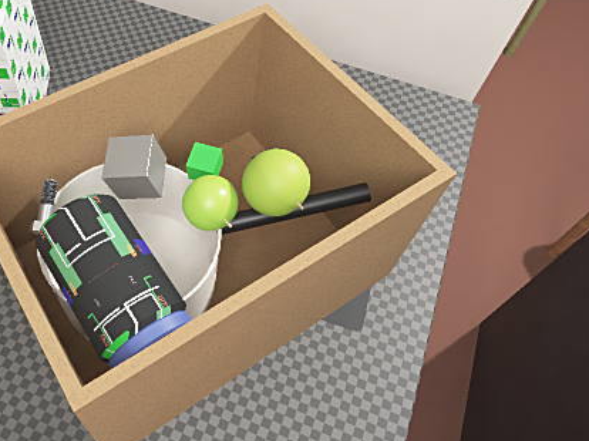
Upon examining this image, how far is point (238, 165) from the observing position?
31.38 inches

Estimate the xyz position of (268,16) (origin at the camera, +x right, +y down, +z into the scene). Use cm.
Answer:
(-3.2, -24.1, 65.0)

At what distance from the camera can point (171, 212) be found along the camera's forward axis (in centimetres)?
71.7

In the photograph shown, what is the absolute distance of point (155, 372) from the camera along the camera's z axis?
0.441 m

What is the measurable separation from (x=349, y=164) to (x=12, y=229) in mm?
417

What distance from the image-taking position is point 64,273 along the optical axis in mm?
469

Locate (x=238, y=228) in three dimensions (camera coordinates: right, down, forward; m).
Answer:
(-0.064, 0.008, 0.616)

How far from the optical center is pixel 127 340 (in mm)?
451

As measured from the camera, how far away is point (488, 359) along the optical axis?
134.7 centimetres

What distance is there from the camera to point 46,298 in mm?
648

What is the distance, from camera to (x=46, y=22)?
900 mm

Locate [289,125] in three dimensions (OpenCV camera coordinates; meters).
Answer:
(-0.009, -0.124, 0.734)

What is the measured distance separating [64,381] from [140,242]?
0.144 metres

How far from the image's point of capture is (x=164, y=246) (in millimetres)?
706
